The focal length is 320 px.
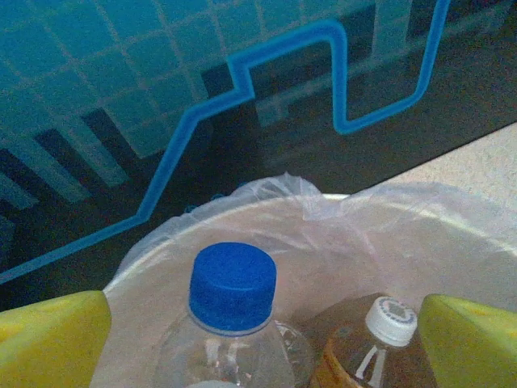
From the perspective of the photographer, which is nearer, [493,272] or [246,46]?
[493,272]

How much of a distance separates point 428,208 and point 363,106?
261 mm

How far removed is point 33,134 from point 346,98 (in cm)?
31.1

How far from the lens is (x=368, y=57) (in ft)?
1.072

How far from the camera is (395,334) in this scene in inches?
8.06

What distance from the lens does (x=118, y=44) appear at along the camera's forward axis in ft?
0.772

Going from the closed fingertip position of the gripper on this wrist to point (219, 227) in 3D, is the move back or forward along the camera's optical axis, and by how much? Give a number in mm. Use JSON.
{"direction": "forward", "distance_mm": 79}

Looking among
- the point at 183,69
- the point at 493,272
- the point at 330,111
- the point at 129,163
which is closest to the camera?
the point at 493,272

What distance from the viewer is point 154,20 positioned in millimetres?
232

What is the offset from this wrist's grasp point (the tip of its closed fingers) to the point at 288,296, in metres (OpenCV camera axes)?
(0.023, 0.047, 0.156)

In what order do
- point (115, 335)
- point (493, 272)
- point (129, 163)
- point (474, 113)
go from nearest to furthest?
1. point (493, 272)
2. point (115, 335)
3. point (129, 163)
4. point (474, 113)

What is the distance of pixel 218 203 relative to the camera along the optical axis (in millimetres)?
167

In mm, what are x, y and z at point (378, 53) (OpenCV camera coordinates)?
(126, -147, 328)

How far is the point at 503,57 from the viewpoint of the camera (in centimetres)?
40.2

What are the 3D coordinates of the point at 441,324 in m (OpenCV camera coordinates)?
(0.048, 0.034, 0.082)

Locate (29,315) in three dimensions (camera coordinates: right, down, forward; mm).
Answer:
(-54, 29, 73)

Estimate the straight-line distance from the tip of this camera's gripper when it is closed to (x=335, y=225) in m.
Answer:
0.086

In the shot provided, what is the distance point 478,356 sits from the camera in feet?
0.226

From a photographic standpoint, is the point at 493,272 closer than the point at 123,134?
Yes

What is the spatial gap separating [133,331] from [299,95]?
0.264 meters

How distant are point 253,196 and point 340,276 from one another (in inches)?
3.68

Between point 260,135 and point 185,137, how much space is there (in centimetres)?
8.3

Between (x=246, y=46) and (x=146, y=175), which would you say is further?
(x=146, y=175)

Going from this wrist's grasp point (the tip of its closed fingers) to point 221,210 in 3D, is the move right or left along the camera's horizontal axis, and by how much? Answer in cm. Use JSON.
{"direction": "left", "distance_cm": 2.1}

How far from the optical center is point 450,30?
13.37 inches

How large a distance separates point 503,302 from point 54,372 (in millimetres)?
177

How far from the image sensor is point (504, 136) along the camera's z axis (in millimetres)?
520
